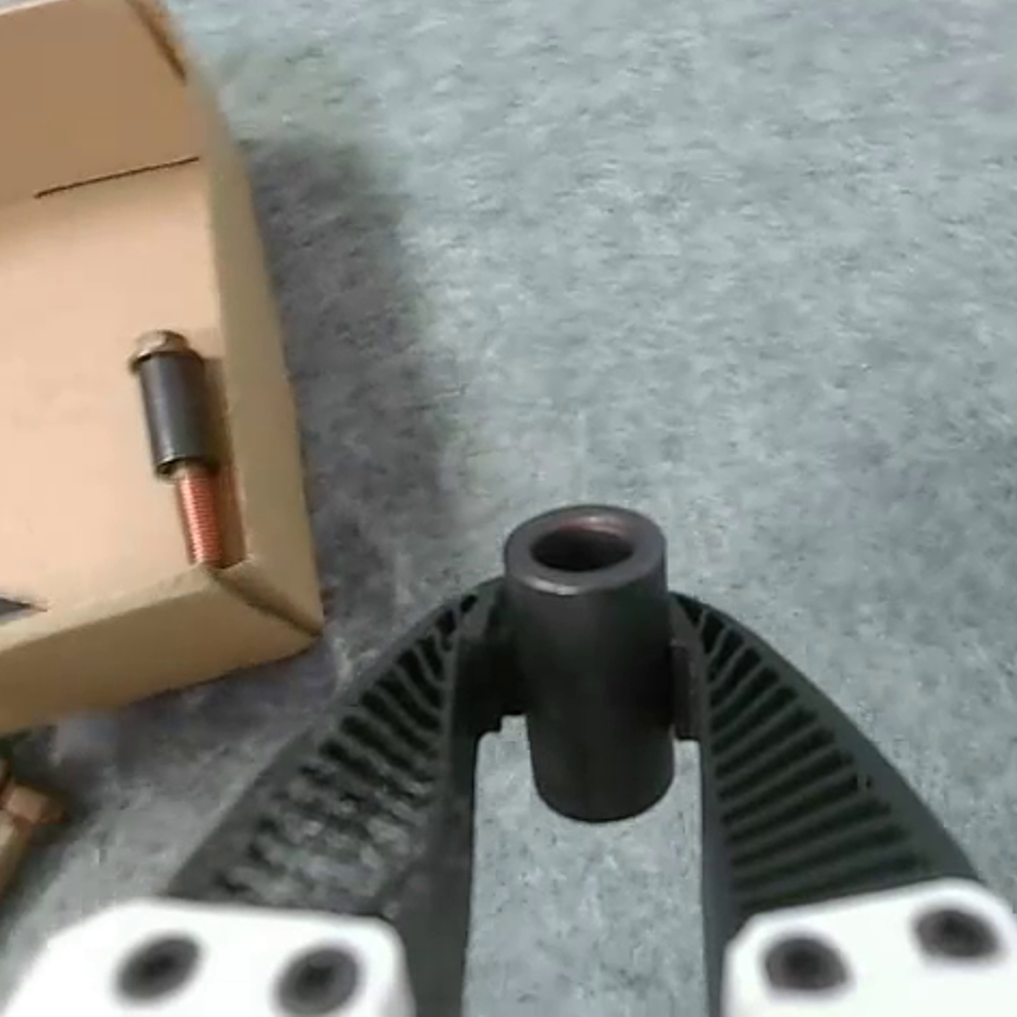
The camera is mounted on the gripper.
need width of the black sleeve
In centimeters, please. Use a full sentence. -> For the black sleeve, the width is 2.0cm.
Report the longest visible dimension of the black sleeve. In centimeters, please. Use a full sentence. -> The estimate for the length of the black sleeve is 4.3cm.
